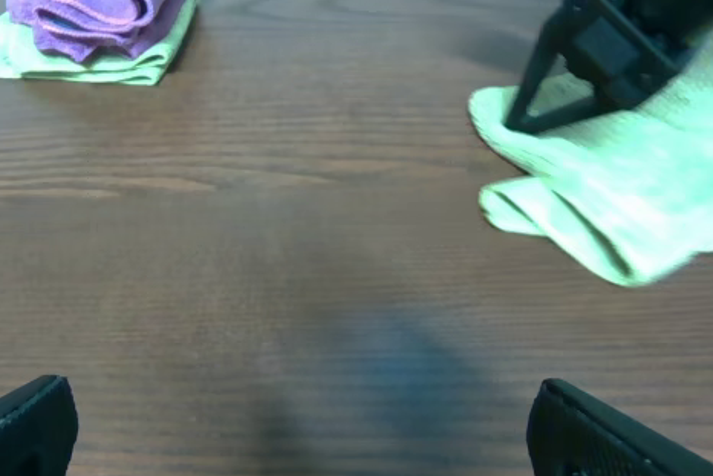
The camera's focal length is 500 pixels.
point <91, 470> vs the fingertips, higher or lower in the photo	Lower.
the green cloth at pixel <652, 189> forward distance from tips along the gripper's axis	21.1 centimetres.
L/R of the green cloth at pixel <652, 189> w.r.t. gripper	Right.
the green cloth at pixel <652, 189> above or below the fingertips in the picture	Above.
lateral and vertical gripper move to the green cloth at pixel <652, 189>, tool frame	Right: 21.9 centimetres; down: 3.9 centimetres.
